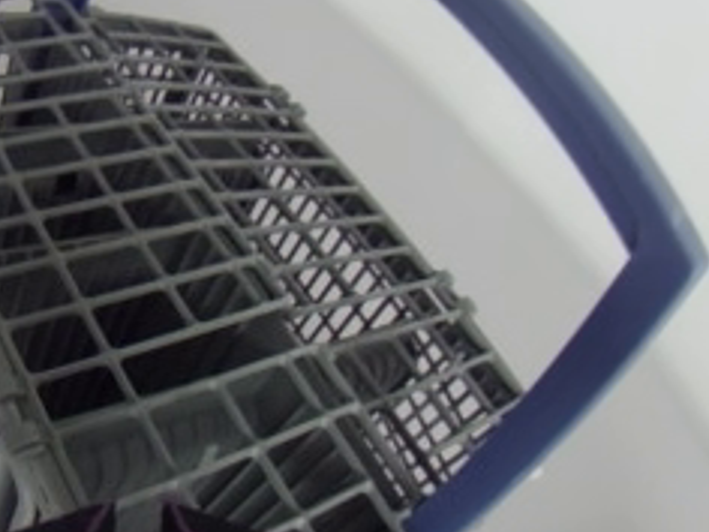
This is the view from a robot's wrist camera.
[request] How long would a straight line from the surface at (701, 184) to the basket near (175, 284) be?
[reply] 21.2in
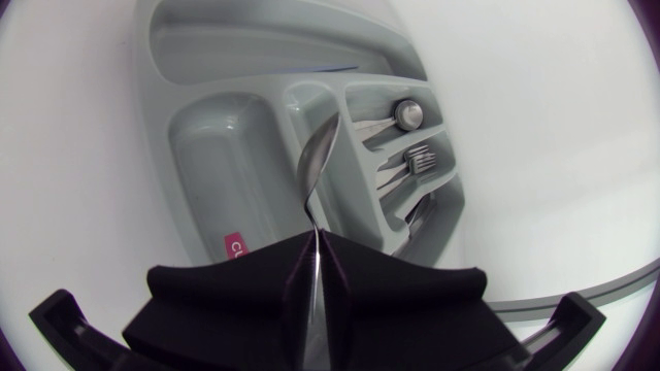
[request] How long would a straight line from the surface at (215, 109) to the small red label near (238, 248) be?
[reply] 3.2in
